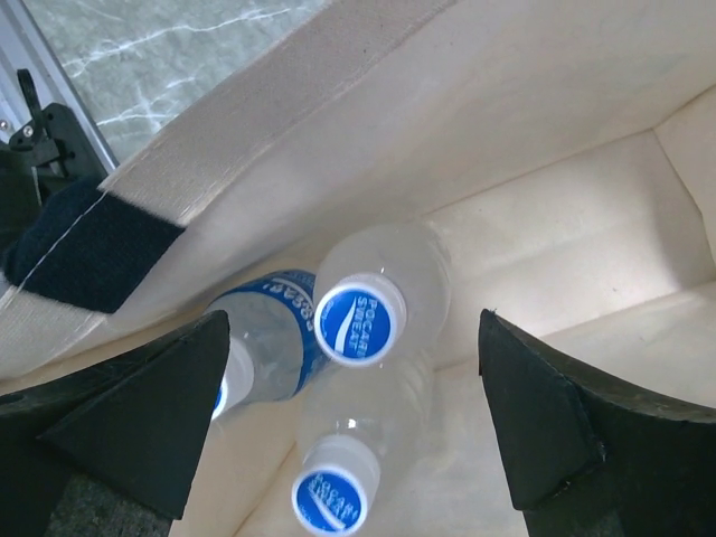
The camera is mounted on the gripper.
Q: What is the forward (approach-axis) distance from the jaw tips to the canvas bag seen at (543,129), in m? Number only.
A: 0.144
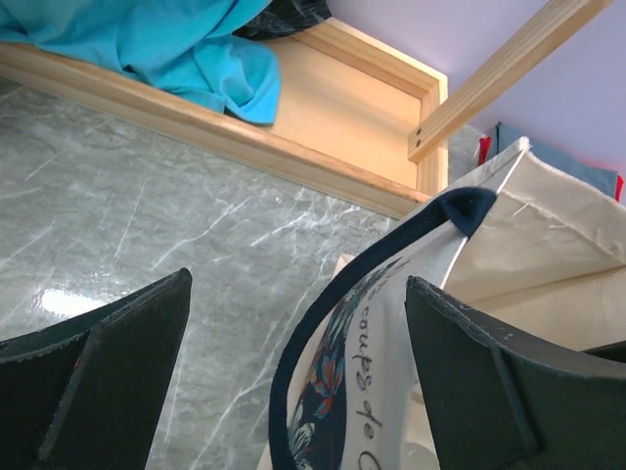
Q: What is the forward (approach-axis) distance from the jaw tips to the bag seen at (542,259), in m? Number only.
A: 0.093
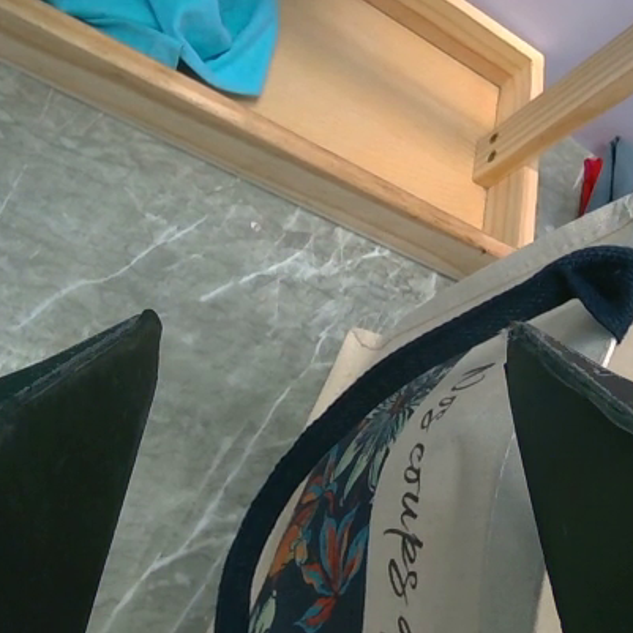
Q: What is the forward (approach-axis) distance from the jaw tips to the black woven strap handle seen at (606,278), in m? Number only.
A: 0.034
